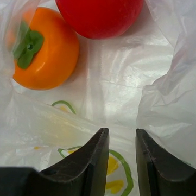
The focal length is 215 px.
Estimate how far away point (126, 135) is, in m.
0.213
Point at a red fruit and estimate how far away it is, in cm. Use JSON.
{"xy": [98, 1], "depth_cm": 16.7}
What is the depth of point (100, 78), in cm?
22.3
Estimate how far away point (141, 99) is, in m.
0.207
